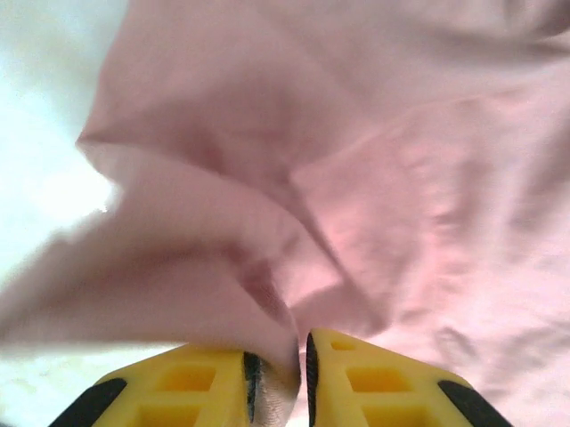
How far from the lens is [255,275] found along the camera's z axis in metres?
0.13

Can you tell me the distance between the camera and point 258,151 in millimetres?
125

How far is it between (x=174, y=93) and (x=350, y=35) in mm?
62

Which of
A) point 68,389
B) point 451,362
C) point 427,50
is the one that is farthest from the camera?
point 451,362

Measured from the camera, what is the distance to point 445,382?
0.06 m

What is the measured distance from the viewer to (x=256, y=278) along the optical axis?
0.13 meters

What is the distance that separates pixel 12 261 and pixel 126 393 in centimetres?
9.4

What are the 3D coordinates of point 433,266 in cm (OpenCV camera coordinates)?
(6.9, 2.2, 15.5)

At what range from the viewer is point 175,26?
10.7cm

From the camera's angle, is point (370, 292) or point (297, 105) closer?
point (297, 105)

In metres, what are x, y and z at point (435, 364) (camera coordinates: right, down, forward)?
(0.079, 0.075, 0.177)

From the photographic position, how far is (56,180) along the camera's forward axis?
11.7 centimetres

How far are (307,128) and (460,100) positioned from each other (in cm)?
6.0

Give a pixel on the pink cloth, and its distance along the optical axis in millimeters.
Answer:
(356, 178), 135 millimeters

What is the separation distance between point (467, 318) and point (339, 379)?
133 mm

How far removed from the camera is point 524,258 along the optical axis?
16.3 centimetres

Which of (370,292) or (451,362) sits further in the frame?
(451,362)

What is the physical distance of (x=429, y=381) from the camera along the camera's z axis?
6.5 centimetres
